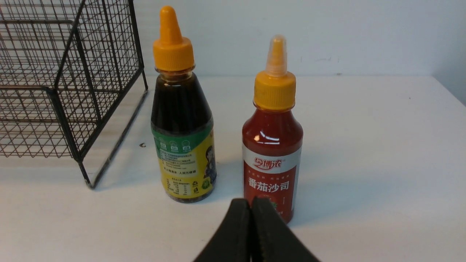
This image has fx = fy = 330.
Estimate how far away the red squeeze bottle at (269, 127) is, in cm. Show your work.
Actual size ≈ 4.7 cm
Opposite edges: (244, 124), (303, 132)
Size in pixels = √((303 − 244)² + (132 − 124)²) = 60 px
Distance from the camera = focal length × actual size ÷ size in pixels = 330 × 4.7 ÷ 60 = 25.9 cm
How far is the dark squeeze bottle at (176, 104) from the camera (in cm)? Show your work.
Actual size ≈ 4.7 cm
Opposite edges: (152, 106), (207, 102)
Size in pixels = √((207 − 152)² + (106 − 102)²) = 55 px
Distance from the camera = focal length × actual size ÷ size in pixels = 330 × 4.7 ÷ 55 = 28.2 cm
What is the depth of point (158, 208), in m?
0.34
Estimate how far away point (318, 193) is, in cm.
35.1
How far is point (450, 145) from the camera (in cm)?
42.6
